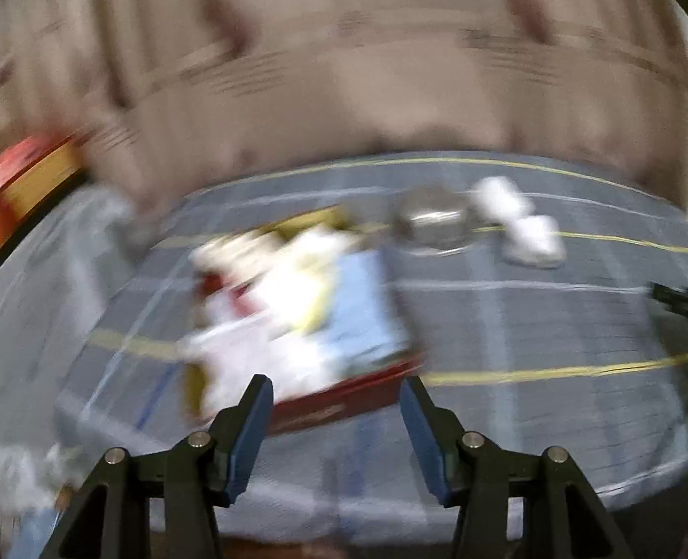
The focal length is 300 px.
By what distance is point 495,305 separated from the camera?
266 millimetres

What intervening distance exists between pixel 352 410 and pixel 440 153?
51.2cm

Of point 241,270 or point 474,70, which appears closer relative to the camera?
point 241,270

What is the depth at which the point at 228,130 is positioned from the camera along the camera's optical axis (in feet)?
1.851

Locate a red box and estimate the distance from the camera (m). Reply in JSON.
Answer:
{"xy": [341, 403], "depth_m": 0.188}

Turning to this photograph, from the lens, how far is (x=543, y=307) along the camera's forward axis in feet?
0.823

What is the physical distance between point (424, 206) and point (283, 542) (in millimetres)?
362

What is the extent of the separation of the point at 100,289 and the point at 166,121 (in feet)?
1.668

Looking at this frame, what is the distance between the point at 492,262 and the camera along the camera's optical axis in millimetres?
313

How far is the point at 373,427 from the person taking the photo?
199 millimetres

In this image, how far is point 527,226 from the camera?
0.301m

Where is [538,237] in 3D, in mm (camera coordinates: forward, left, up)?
(287, -220, 51)

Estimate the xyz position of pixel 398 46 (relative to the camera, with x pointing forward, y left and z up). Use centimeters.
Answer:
(40.8, -9.9, 41.6)

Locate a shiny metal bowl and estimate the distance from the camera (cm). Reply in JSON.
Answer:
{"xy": [431, 222], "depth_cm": 33.5}

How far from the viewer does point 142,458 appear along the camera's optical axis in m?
0.062

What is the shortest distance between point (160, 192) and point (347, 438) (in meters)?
0.664

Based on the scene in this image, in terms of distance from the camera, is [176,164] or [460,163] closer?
[460,163]

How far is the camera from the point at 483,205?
376mm
